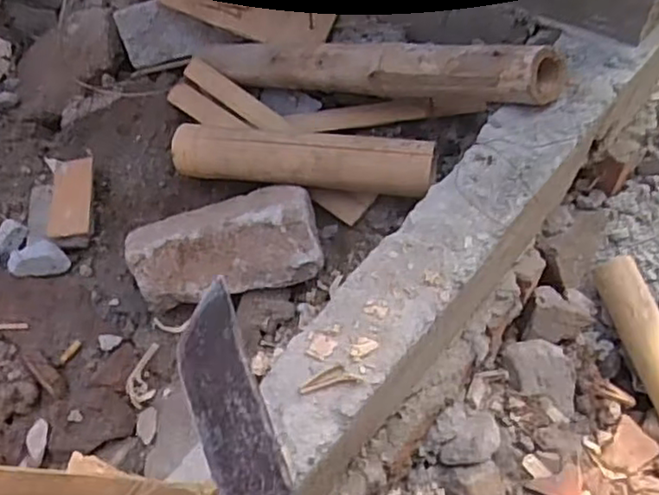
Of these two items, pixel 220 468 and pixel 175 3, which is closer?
pixel 220 468

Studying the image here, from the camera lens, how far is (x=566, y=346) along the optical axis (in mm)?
774

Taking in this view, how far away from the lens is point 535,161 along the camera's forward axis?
0.568 metres

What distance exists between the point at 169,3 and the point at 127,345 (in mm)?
425

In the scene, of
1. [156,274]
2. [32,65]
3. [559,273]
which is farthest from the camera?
[32,65]

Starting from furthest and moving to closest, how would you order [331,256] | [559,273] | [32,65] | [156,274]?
[32,65] → [559,273] → [331,256] → [156,274]

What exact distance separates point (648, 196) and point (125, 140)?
659mm

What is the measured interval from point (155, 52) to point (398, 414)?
547 millimetres

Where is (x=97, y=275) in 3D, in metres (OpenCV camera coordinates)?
(-0.251, 0.030, 0.716)

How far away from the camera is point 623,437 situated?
743mm

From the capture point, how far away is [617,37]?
2.015ft

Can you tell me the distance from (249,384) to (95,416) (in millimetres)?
328

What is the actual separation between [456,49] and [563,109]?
0.111 m

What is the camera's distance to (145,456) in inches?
24.21

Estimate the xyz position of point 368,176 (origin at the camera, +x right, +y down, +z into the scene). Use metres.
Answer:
(0.038, -0.068, 0.638)

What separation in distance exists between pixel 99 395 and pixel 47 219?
21.1cm

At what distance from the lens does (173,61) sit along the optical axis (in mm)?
861

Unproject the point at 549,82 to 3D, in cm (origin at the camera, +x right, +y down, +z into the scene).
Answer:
(19.5, -14.6, 58.6)

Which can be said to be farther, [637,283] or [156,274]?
[637,283]

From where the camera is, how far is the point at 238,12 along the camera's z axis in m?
0.798

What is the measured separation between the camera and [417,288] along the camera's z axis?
0.514 m

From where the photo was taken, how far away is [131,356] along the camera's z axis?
0.664m
